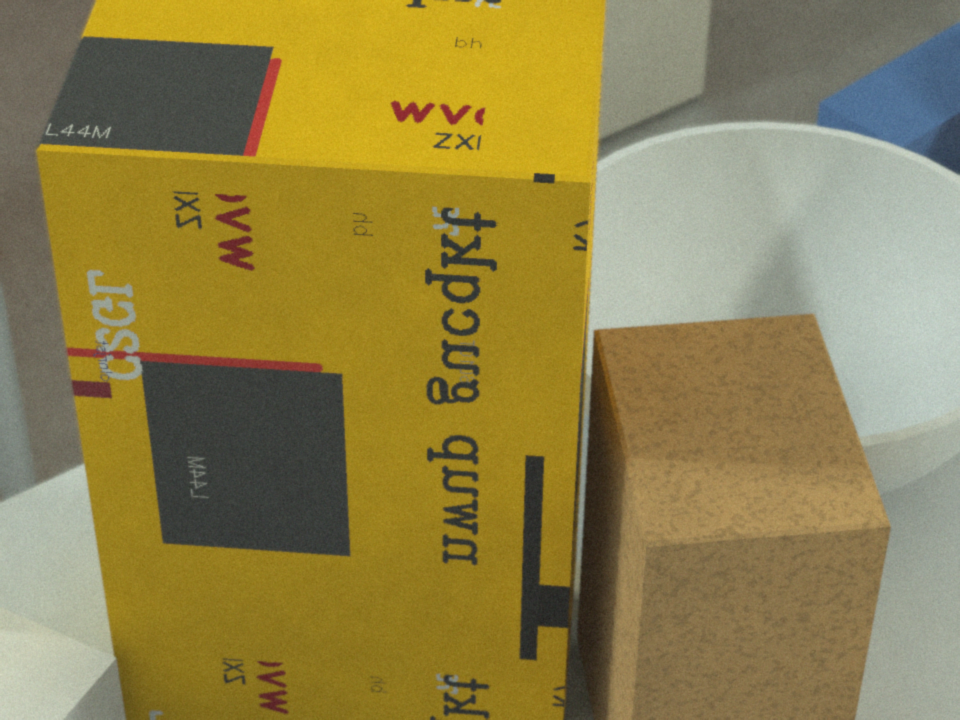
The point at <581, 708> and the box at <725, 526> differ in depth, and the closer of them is the box at <725, 526>.
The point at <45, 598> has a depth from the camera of 524 mm.
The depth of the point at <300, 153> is 386 mm.
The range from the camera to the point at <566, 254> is 392 mm.
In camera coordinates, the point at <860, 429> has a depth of 564 mm.
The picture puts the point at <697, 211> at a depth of 593 mm.
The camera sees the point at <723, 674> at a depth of 434 mm.
